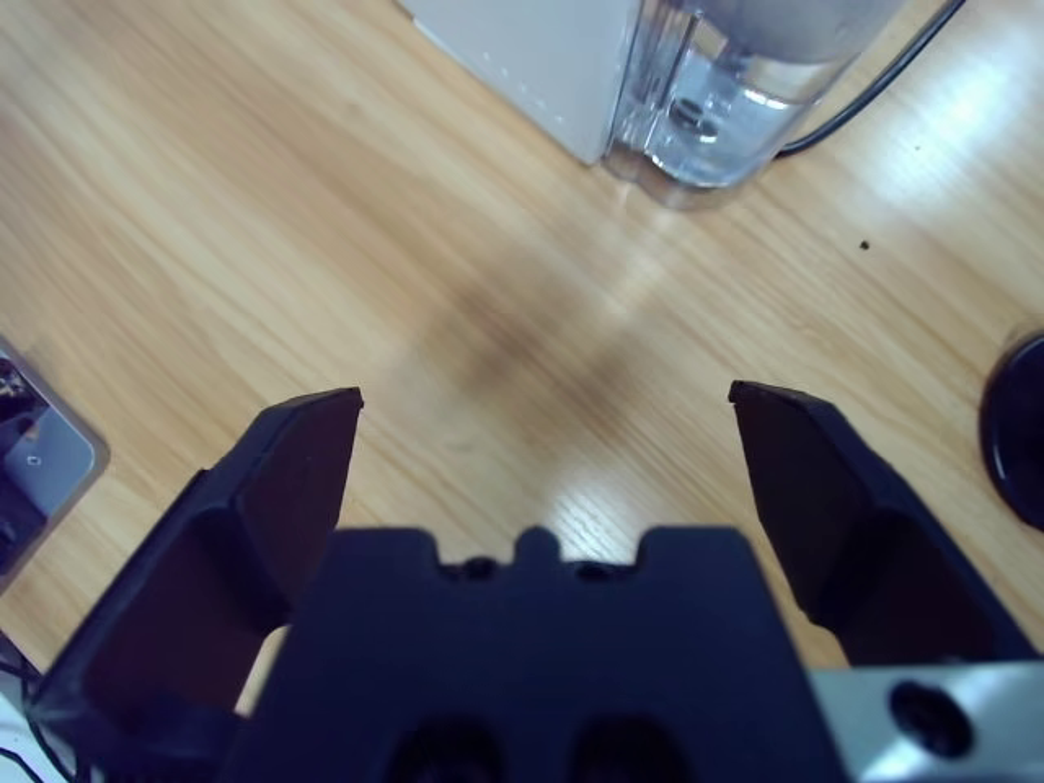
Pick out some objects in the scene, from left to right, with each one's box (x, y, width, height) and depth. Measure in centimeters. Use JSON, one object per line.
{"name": "clear plastic container", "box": [607, 0, 297, 207], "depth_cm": 17.3}
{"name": "black cable", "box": [776, 0, 191, 158], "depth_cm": 25.0}
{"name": "black round object", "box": [889, 682, 85, 77], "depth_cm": 4.7}

